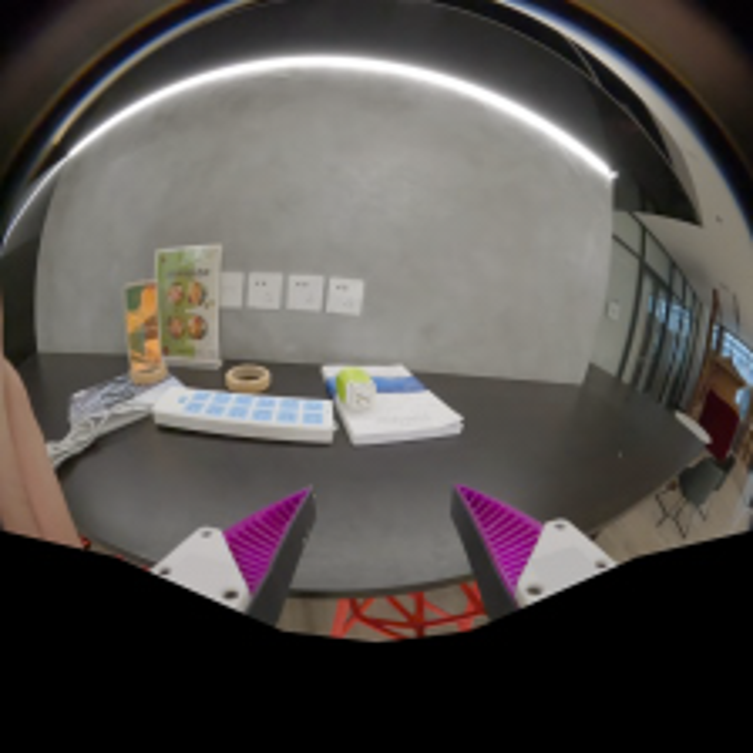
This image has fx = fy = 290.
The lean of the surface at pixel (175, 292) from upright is 1 deg.
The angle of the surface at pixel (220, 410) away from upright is 88 deg.
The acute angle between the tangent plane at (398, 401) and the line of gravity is 89 deg.
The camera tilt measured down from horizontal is 22 deg.
